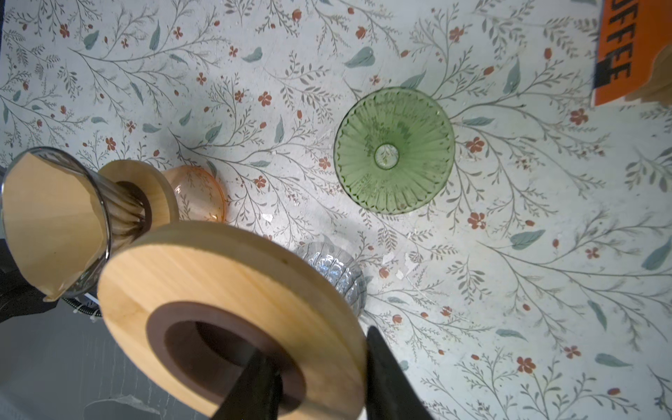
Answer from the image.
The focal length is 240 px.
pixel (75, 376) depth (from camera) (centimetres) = 43.6
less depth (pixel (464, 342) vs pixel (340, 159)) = pixel (340, 159)
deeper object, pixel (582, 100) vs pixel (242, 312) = pixel (582, 100)
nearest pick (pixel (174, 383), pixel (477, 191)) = pixel (174, 383)
